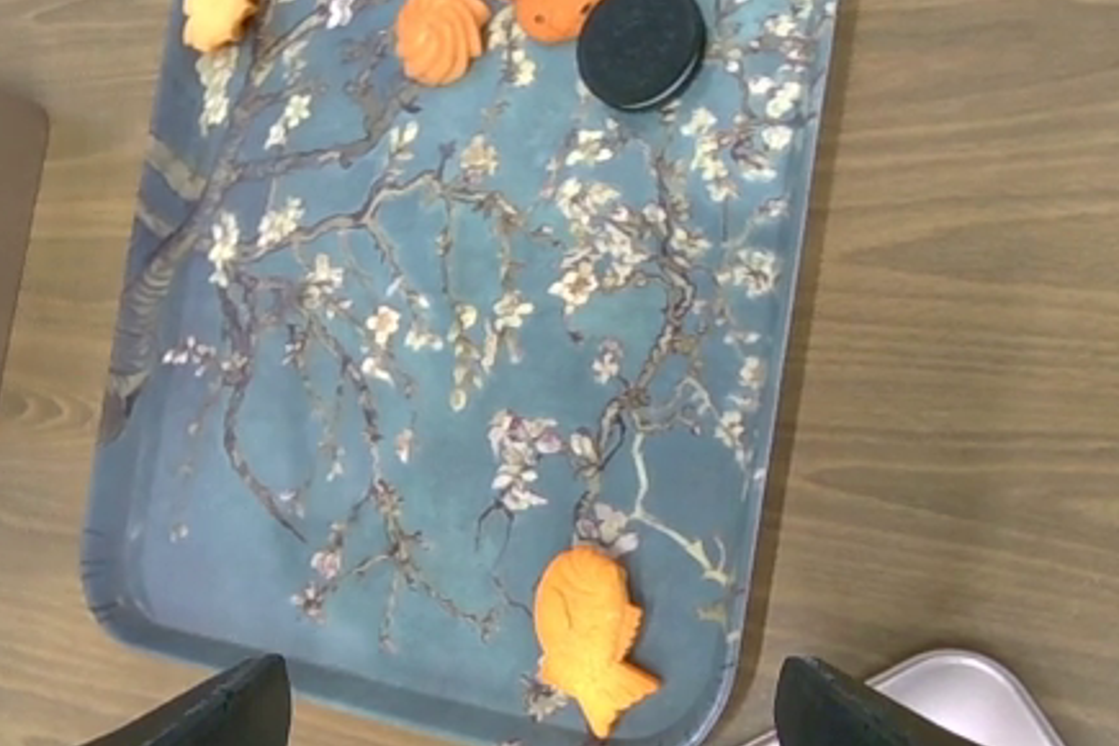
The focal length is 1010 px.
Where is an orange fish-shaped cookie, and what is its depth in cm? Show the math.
Location: (587, 621)
Opposite edges: (568, 552), (612, 727)
Apparent size = sqrt((612 - 568)**2 + (727 - 552)**2) = 180 px
Physical size ~ 6.0 cm
Distance = focal length * physical size / apparent size = 1010 * 6.0 / 180 = 33.7 cm
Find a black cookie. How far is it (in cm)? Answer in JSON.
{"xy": [644, 29], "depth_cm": 35.1}
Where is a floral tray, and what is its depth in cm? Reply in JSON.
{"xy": [456, 333], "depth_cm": 38.7}
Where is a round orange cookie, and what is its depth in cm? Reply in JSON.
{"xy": [446, 16], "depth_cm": 39.0}
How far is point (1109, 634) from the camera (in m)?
0.283
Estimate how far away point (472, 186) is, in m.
0.390
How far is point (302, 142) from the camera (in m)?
0.433
